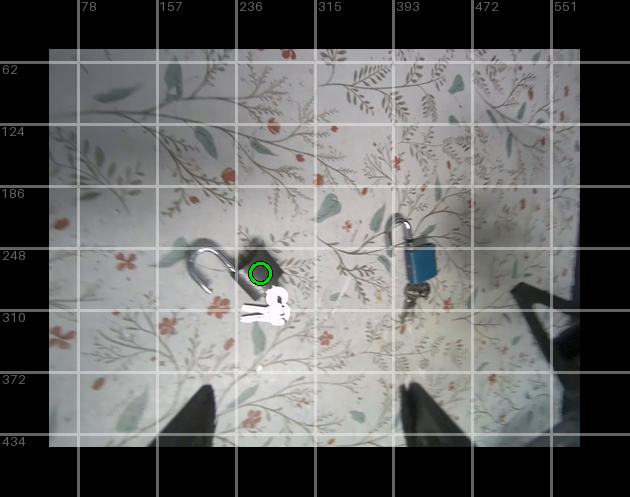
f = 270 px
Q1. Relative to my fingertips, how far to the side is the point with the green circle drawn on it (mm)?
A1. Left 35 millimetres

